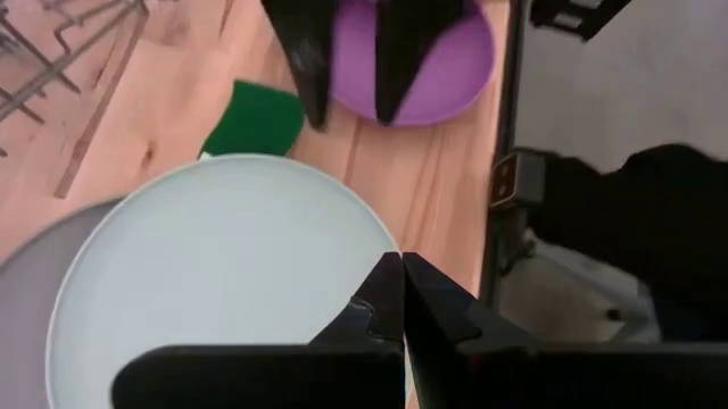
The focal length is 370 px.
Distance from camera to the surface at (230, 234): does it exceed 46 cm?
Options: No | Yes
No
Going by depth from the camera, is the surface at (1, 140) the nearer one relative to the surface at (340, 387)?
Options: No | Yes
No
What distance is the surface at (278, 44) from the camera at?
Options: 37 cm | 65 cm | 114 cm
37 cm
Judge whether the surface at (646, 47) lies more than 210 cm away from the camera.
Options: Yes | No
No
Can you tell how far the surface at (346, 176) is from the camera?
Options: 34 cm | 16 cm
34 cm
